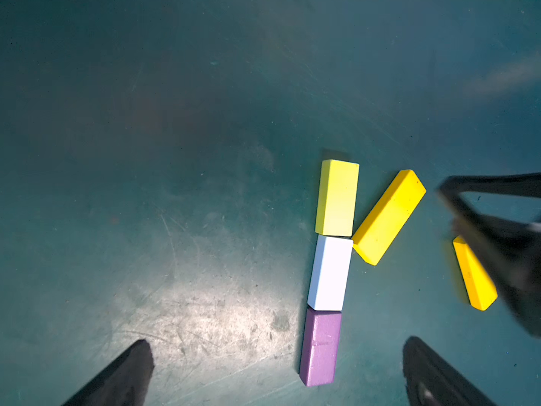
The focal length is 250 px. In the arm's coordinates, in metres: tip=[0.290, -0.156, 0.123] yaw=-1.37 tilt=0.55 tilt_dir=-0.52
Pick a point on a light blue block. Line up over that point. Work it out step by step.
Light blue block: at (333, 254)
Spot straight below the gripper: (225, 253)
Offset right in the image ≈ 0.088 m
Offset up in the image ≈ -0.007 m
Image right, in the arm's axes = (cos(yaw), sin(yaw)) = (cos(-1.37), sin(-1.37)) = (0.199, -0.980)
Image up, in the arm's axes = (-sin(yaw), cos(yaw)) = (0.980, 0.199)
Move = offset right × image right + offset up × image up = 0.088 × (0.199, -0.980) + (-0.007) × (0.980, 0.199) = (0.011, -0.088) m
Target = tip + move = (0.290, -0.156) + (0.011, -0.088) = (0.301, -0.244) m
Length of the move = √(0.011² + (-0.088)²) = 0.089 m
Lined up to begin with (within 0.02 m)? 0.089 ≥ 0.02, so no
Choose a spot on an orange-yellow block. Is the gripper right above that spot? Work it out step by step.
Orange-yellow block: at (385, 219)
Spot straight below the gripper: (225, 253)
Offset right in the image ≈ 0.143 m
Offset up in the image ≈ 0.018 m
Image right, in the arm's axes = (cos(yaw), sin(yaw)) = (cos(-1.37), sin(-1.37)) = (0.199, -0.980)
Image up, in the arm's axes = (-sin(yaw), cos(yaw)) = (0.980, 0.199)
Move = offset right × image right + offset up × image up = 0.143 × (0.199, -0.980) + 0.018 × (0.980, 0.199) = (0.046, -0.137) m
Target = tip + move = (0.290, -0.156) + (0.046, -0.137) = (0.336, -0.293) m
Length of the move = √(0.046² + (-0.137)²) = 0.145 m
Lined up (within 0.02 m)? 0.145 ≥ 0.02, so no
